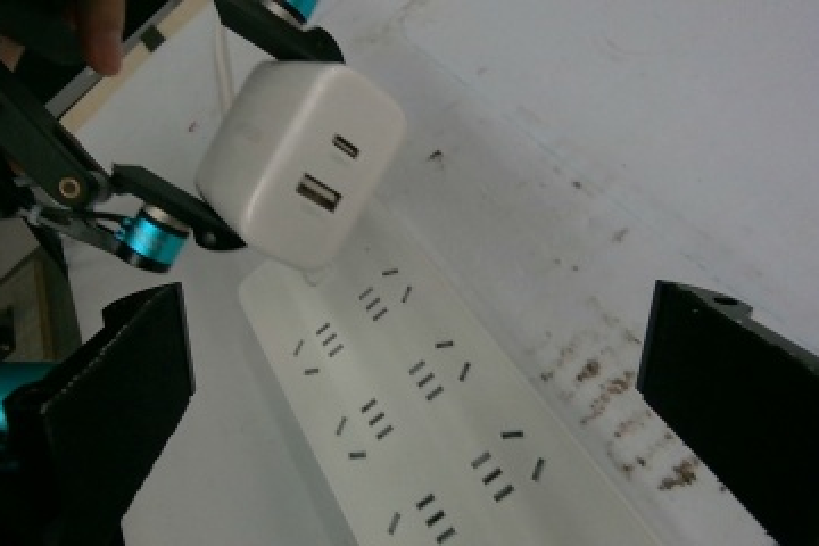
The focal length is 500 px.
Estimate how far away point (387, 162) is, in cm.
12.1
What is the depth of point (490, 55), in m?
0.277
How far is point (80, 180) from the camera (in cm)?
12.8
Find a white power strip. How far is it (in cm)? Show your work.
Location: (453, 462)
Opposite edges: (338, 504), (510, 363)
Span in pixels = √((510 − 338)² + (504 − 363)²) = 222 px
True span ≈ 8.5 cm
Depth = focal length × true span ÷ span in pixels = 500 × 8.5 ÷ 222 = 19.1 cm
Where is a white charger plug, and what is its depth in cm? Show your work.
Location: (310, 135)
Opposite edges: (248, 244), (347, 69)
Span in pixels = √((347 − 248)² + (244 − 69)²) = 201 px
True span ≈ 4.5 cm
Depth = focal length × true span ÷ span in pixels = 500 × 4.5 ÷ 201 = 11.2 cm
